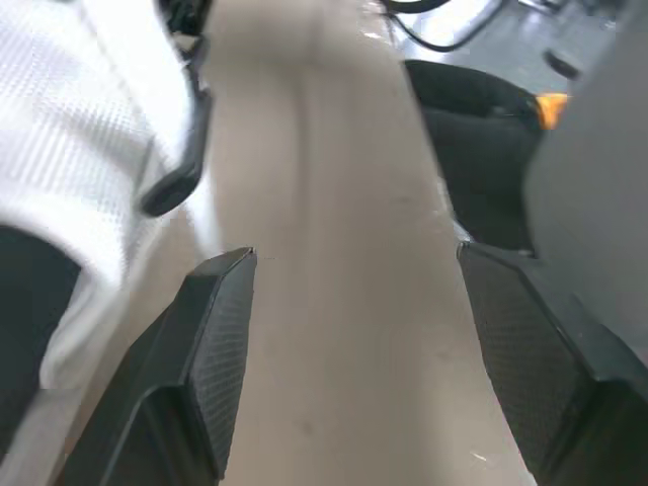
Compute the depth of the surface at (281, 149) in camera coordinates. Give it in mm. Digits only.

202

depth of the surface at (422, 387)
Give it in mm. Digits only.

153

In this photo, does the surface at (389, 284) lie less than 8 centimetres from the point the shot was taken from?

no

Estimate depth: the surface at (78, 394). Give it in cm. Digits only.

10.9

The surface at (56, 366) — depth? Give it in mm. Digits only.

98

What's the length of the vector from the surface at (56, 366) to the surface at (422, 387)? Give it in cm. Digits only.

12.1

